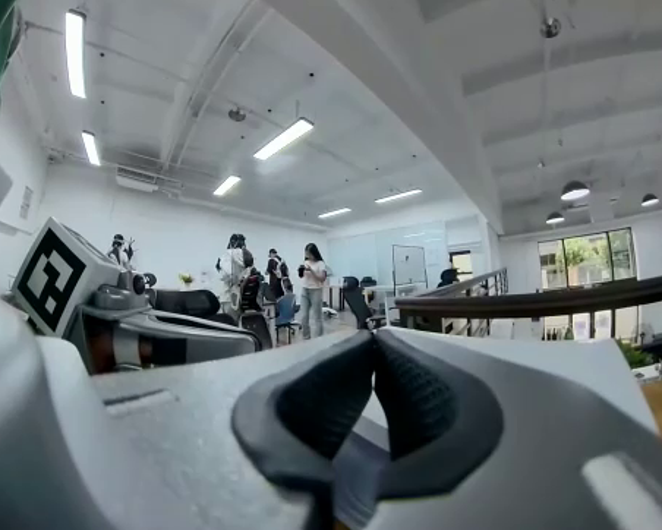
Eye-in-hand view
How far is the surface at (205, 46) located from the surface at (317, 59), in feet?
4.4
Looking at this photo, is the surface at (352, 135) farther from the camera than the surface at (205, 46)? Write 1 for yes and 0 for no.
1
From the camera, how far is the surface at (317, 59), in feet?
6.5
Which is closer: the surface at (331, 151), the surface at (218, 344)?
surface at (218, 344)
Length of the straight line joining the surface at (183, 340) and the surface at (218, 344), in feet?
0.1
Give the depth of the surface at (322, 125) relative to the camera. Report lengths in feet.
10.4
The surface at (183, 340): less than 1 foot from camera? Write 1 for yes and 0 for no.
1
